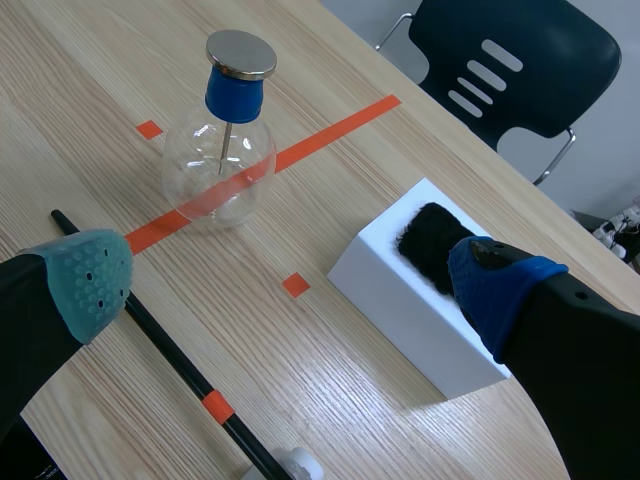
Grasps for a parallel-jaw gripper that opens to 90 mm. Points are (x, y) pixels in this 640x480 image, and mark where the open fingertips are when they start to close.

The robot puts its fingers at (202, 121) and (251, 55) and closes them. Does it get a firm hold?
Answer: Yes

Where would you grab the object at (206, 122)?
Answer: [[176, 70], [288, 115]]

